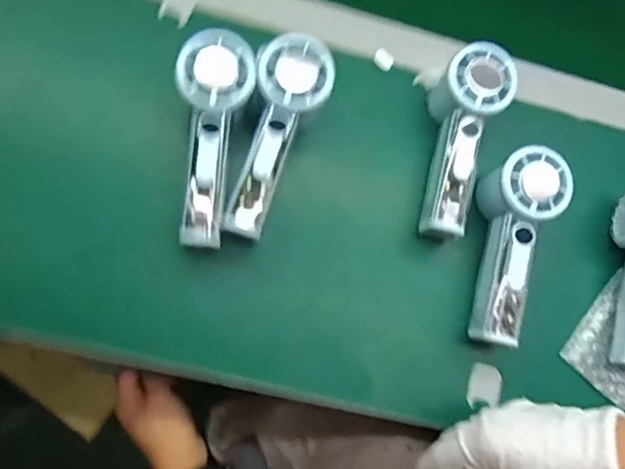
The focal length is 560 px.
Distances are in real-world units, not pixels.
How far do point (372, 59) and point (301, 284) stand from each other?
21.3 centimetres

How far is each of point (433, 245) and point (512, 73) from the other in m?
0.152

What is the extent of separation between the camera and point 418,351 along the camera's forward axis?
452 millimetres

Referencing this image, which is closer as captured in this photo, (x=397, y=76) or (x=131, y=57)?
(x=397, y=76)

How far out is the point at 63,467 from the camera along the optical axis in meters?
1.079

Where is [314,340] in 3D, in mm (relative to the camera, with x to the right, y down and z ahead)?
(1, 85, 448)

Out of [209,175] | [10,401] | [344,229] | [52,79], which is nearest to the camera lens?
[209,175]

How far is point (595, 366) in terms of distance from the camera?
458 millimetres

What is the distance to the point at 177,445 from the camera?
44.3 centimetres

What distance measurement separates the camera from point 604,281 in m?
0.493

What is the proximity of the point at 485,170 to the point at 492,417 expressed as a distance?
0.664 feet

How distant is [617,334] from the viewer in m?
0.461

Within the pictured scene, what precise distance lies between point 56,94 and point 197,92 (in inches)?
8.28

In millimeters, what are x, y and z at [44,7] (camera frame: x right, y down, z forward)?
(-255, -216, 530)

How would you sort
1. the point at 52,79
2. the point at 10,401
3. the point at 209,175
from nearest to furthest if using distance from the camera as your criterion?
the point at 209,175 → the point at 52,79 → the point at 10,401

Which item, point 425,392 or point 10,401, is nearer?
point 425,392

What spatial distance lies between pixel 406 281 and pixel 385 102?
0.158 metres

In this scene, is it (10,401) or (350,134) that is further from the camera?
(10,401)

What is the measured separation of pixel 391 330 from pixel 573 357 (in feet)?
0.508

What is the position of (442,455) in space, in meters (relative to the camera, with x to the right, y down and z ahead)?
(0.086, 0.146, 0.368)

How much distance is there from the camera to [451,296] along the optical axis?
46.2cm

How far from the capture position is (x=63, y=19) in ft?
1.776

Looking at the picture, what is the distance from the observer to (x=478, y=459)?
0.351 meters
